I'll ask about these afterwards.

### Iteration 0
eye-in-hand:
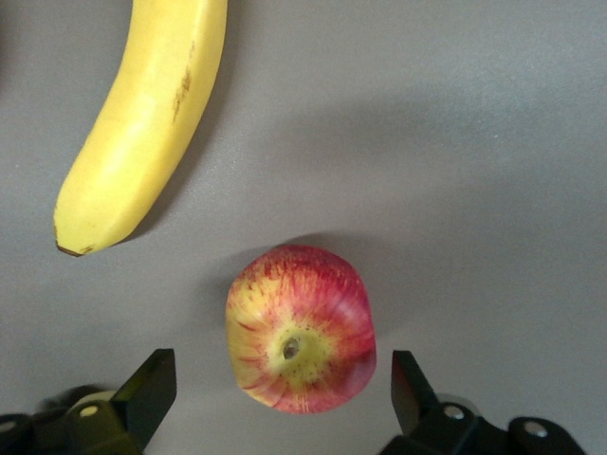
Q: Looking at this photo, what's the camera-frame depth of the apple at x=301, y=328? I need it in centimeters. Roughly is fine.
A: about 15 centimetres

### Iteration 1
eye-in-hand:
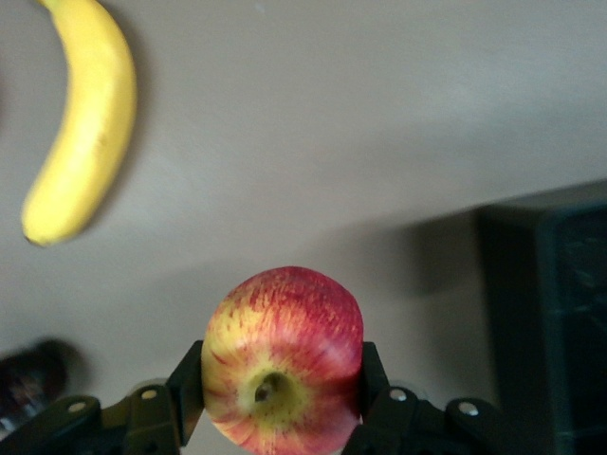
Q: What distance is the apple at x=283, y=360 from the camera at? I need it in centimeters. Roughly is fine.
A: about 13 centimetres

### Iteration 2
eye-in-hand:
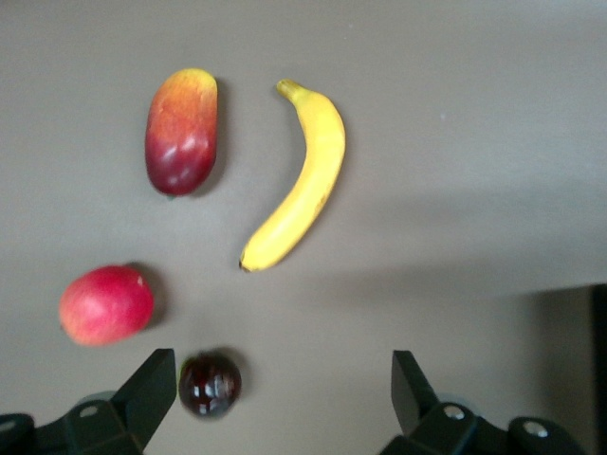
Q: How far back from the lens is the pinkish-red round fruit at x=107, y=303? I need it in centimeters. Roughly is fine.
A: about 33 centimetres
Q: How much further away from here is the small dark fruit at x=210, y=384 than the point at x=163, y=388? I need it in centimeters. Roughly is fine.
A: about 20 centimetres

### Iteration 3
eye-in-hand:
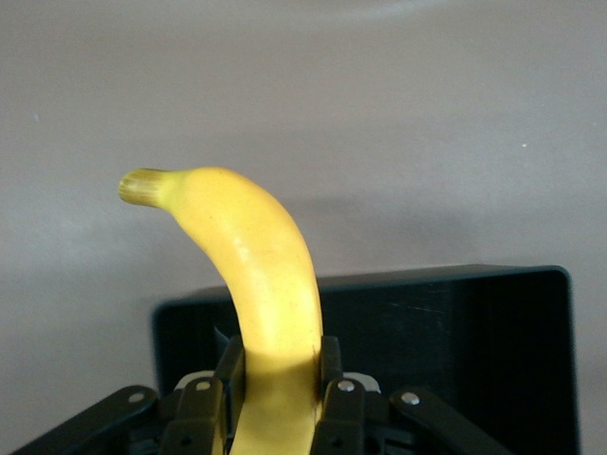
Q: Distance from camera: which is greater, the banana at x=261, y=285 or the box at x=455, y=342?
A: the box
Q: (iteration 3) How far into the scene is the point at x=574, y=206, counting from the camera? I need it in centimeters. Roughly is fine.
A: about 39 centimetres
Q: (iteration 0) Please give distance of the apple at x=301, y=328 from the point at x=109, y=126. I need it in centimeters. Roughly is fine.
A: about 12 centimetres

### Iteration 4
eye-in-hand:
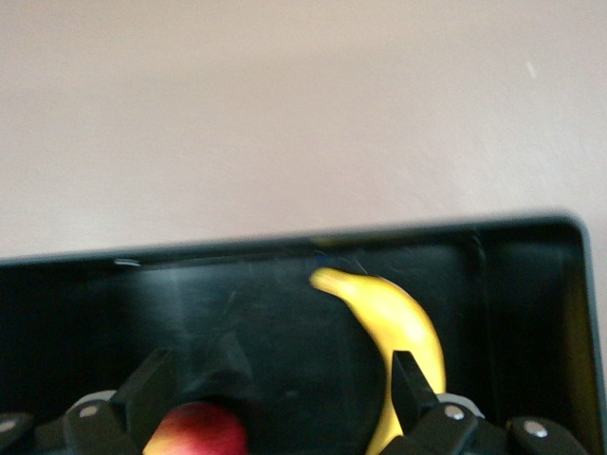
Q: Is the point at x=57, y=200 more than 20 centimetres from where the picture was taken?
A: yes
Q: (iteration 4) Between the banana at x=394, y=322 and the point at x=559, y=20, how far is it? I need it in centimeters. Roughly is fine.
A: about 26 centimetres
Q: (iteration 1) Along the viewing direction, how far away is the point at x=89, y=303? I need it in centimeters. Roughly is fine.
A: about 31 centimetres
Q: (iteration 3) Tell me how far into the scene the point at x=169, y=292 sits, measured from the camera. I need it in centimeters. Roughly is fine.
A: about 36 centimetres
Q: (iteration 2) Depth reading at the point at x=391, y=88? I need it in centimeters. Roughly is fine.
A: about 37 centimetres
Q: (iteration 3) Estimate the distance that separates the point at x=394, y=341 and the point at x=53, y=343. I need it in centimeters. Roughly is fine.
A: about 34 centimetres
